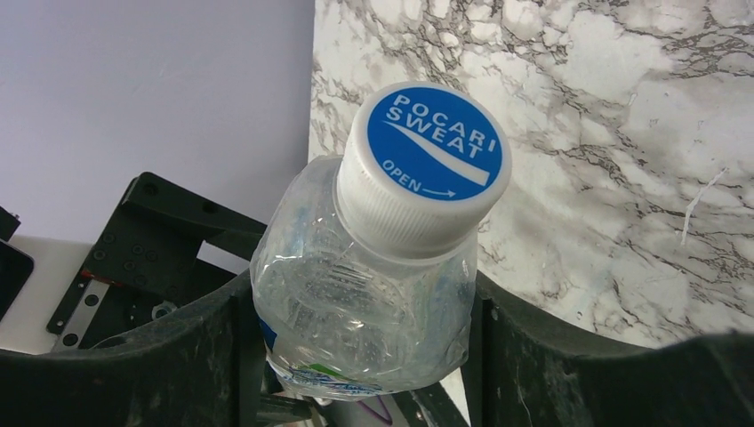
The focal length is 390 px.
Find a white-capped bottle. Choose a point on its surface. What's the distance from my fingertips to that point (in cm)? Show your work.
Where the fingertips would meet: pixel (362, 263), depth ≈ 14.9 cm
White-capped bottle: pixel (364, 258), depth ≈ 9.2 cm
Ahead = object depth - fingertip depth = 9.2 - 14.9 = -5.7 cm
Right of the fingertips ≈ 0.3 cm
Down from the fingertips ≈ -0.8 cm
Distance = sqrt(ahead^2 + right^2 + down^2) = sqrt((-5.7)^2 + 0.3^2 + (-0.8)^2) = 5.8 cm
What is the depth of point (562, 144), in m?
0.250
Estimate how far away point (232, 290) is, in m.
0.106
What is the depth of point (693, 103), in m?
0.185
